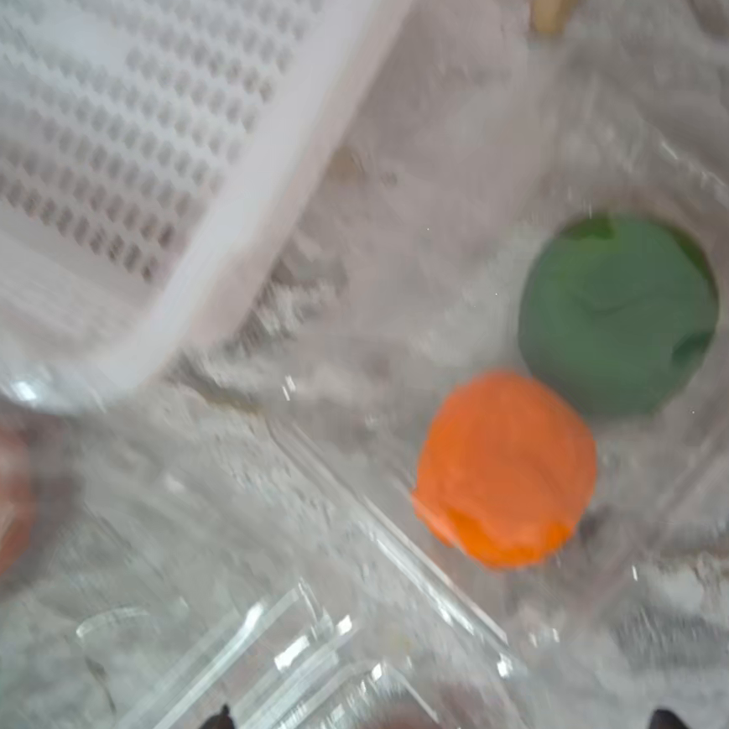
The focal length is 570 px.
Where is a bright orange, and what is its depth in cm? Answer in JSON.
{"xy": [502, 494], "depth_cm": 18.7}
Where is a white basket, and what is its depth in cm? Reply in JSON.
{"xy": [21, 134], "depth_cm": 26.9}
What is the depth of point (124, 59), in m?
0.270
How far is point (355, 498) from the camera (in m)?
0.247
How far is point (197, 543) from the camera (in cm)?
24.8
